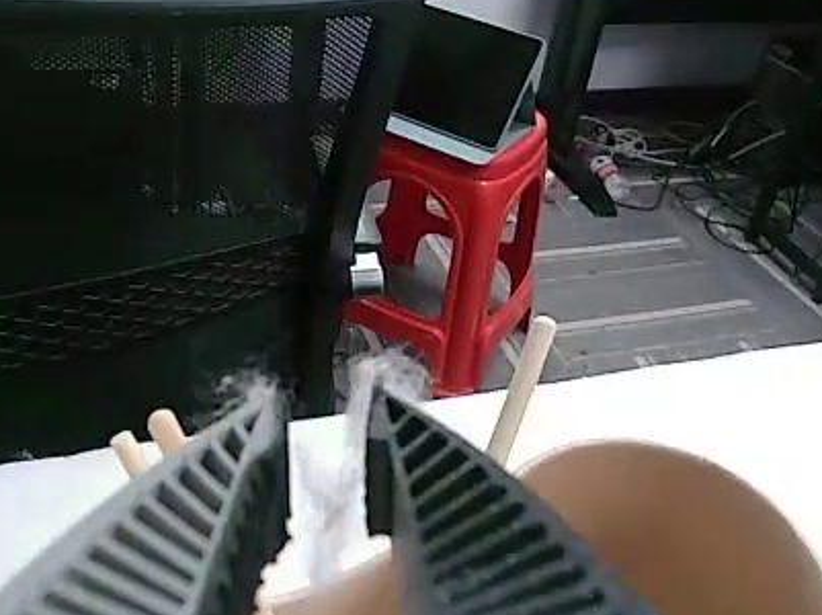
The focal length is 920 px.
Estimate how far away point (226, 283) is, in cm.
73.0
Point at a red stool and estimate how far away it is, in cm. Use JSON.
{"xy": [458, 341], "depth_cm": 153.9}
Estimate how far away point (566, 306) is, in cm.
184.6
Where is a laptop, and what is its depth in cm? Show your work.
Position in the image: (472, 74)
Edge pixels: (451, 155), (490, 26)
Span in pixels = √((490 - 451)² + (155 - 26)²) = 135 px
Real span ≈ 20.7 cm
Distance = focal length × real span / span in pixels = 920 × 20.7 / 135 = 141.1 cm
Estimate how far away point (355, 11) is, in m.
0.572
